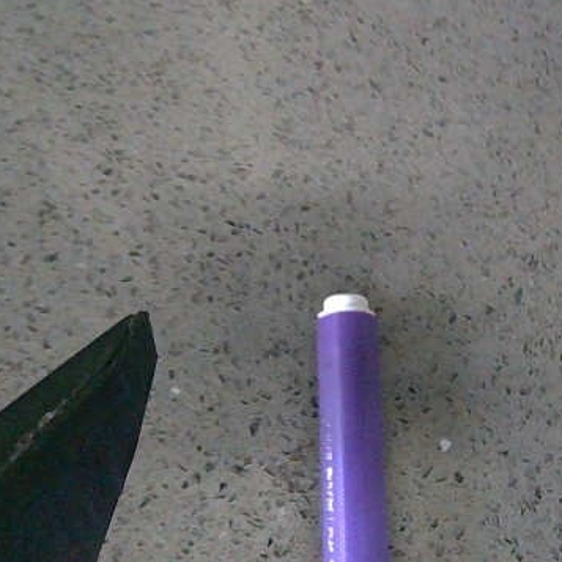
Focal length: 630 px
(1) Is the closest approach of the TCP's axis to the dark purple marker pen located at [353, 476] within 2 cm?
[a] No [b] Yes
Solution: a
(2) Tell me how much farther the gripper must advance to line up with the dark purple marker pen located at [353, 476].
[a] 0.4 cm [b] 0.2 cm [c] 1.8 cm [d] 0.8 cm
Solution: c
